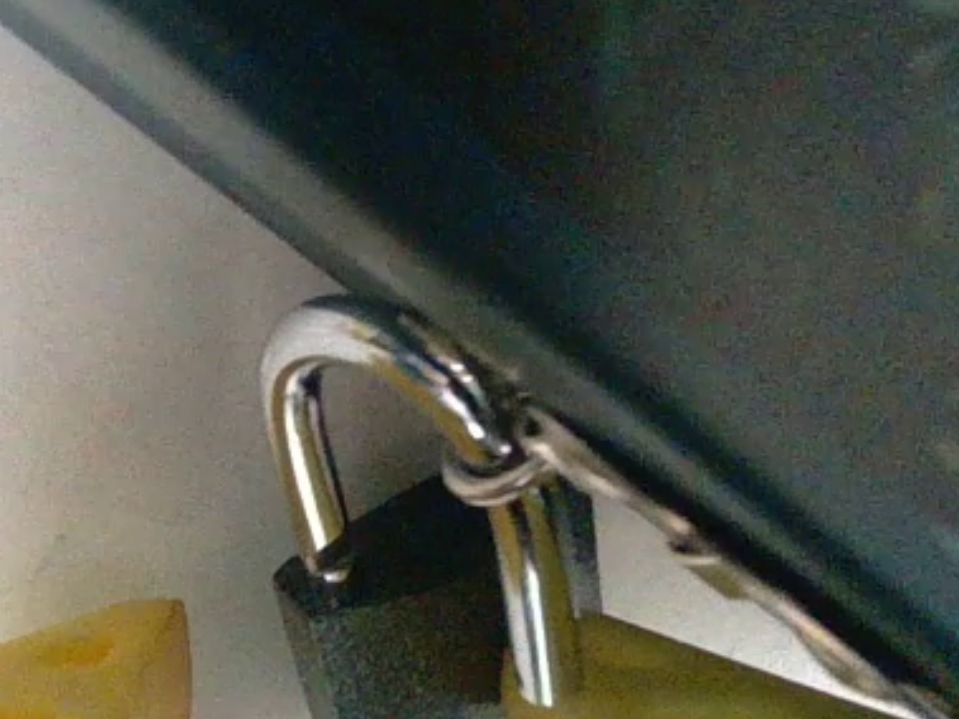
Q1. how far to strafe and how far to raise or lower to aim at the silver shackle seen at x=355, y=332
Answer in cm. Count right and up as positive.
A1. 0.0, 3.8

